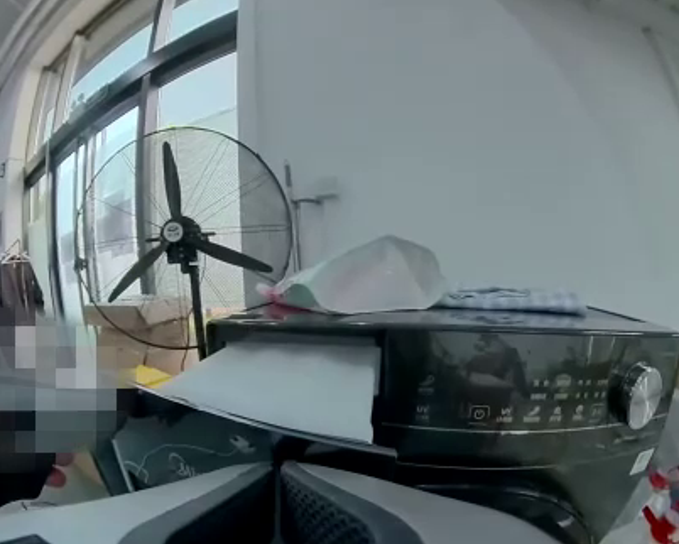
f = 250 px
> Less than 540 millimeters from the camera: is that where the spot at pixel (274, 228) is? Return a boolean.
False
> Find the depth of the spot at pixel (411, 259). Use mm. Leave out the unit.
314
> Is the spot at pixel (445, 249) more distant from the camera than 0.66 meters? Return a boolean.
True
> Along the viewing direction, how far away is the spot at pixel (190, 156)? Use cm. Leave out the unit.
81.3
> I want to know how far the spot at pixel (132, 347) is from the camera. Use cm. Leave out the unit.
89.9
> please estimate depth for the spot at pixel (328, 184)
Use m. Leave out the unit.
0.961
